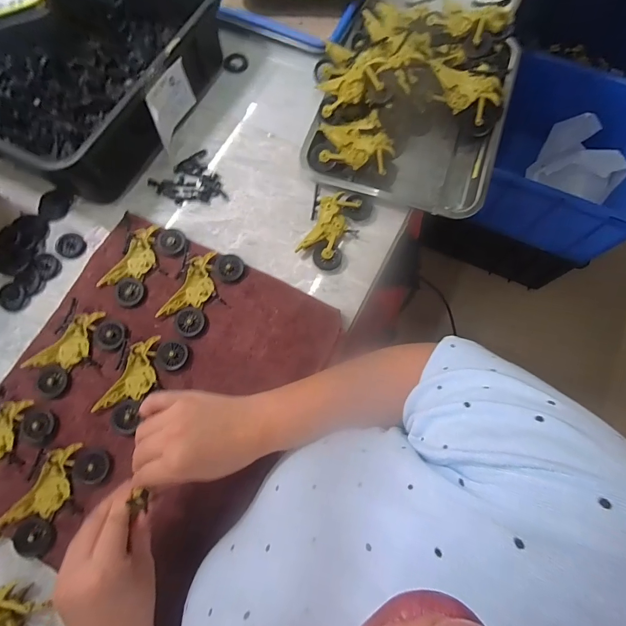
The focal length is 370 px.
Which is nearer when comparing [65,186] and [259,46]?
[65,186]

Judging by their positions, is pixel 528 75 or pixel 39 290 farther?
pixel 528 75

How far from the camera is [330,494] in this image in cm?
27.2

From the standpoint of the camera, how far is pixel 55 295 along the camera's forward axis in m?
0.499

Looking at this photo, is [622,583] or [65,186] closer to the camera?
[622,583]

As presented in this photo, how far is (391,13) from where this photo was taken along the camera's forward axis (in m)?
0.561

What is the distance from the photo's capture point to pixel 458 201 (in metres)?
0.533

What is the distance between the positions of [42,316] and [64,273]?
0.063 metres

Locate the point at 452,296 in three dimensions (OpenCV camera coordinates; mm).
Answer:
(513, -61, 1338)

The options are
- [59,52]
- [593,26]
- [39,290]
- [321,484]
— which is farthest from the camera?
[593,26]

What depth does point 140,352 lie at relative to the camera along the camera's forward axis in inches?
17.77

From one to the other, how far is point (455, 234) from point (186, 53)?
977 mm

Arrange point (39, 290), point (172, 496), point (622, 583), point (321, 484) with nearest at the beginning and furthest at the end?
point (622, 583)
point (321, 484)
point (172, 496)
point (39, 290)

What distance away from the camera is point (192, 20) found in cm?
50.8

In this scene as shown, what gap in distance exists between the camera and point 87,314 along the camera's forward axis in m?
0.470

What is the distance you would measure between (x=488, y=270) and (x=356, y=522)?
125.1 centimetres

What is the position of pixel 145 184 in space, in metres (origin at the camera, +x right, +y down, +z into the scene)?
(-0.242, -0.185, 0.540)

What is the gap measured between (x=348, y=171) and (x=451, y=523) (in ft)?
1.499

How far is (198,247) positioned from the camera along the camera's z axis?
0.496m

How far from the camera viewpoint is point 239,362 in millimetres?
454

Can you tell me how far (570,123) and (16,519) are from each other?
148.1 cm

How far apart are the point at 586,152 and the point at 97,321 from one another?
52.83 inches

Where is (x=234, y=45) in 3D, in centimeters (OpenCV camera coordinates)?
(-13.1, -44.8, 62.5)
